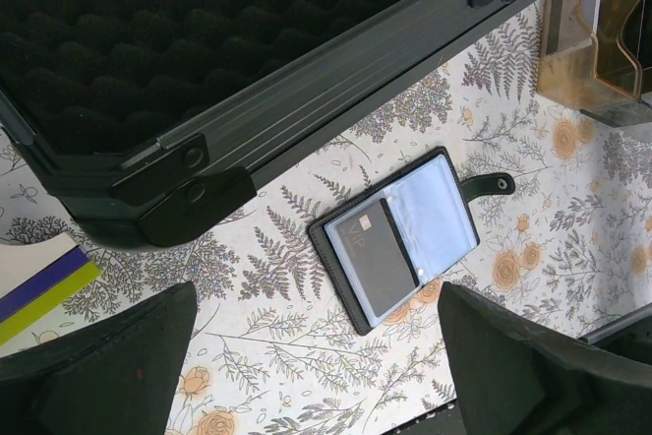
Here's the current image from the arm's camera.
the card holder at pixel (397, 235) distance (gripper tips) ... 21.6 cm
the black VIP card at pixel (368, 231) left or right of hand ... right
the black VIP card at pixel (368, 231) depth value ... 34.2 cm
